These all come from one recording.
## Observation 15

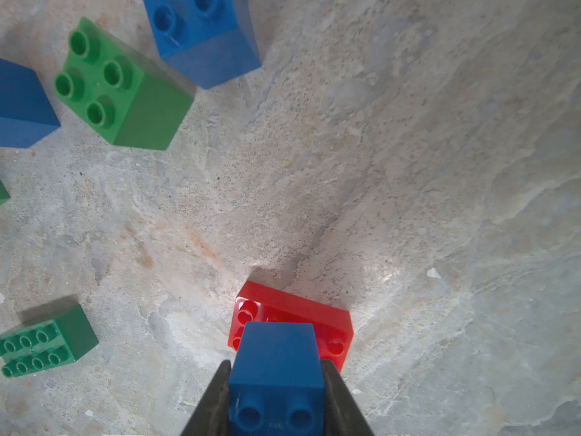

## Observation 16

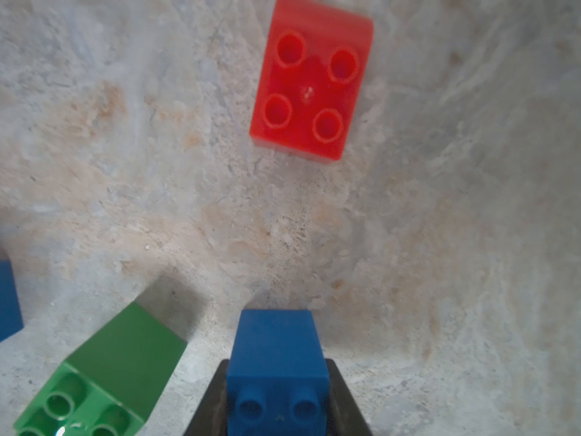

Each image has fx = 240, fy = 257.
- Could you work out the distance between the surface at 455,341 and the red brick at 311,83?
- 12.6 cm
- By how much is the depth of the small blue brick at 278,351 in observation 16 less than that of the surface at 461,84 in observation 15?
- 3.3 cm
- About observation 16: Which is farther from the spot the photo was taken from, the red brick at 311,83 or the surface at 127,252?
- The surface at 127,252
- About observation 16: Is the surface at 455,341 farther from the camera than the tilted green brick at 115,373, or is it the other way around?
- The surface at 455,341
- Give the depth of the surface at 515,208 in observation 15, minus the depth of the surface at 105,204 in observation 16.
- 2.2 cm
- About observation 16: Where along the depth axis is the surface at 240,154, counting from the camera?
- 10.0 cm
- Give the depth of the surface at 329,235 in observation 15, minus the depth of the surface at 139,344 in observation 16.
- 4.1 cm
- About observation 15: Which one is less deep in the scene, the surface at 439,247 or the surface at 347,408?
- The surface at 347,408
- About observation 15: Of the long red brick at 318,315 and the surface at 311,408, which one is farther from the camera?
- The long red brick at 318,315
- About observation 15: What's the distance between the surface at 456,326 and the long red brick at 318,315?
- 7.7 cm
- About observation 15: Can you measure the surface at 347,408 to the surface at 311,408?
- 1.0 cm
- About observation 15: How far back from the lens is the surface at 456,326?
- 13.7 cm
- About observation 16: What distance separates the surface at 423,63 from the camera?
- 9.9 cm
